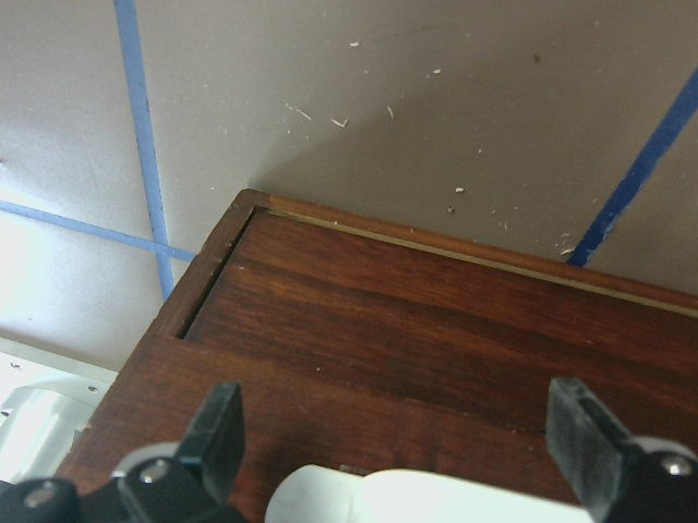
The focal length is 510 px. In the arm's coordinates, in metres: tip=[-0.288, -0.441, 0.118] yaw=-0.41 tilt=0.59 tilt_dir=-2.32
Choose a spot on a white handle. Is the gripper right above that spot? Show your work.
White handle: at (414, 496)
Spot straight below the gripper: (438, 168)
Gap right in the picture ≈ 0.011 m (as if seen from straight overhead; perspective puts the point's pixel left of the landing spot)
Gap up in the picture ≈ -0.037 m
Picture right, in the arm's axes = (cos(yaw), sin(yaw)) = (cos(-0.41), sin(-0.41)) = (0.917, -0.399)
Picture up, in the arm's axes = (-sin(yaw), cos(yaw)) = (0.399, 0.917)
Move = gap right × picture right + gap up × picture up = 0.011 × (0.917, -0.399) + (-0.037) × (0.399, 0.917) = (-0.005, -0.038) m
Target = tip + move = (-0.288, -0.441) + (-0.005, -0.038) = (-0.293, -0.479) m
Distance to move = √((-0.005)² + (-0.038)²) = 0.038 m
Lined up (within 0.02 m)? 0.038 ≥ 0.02, so no
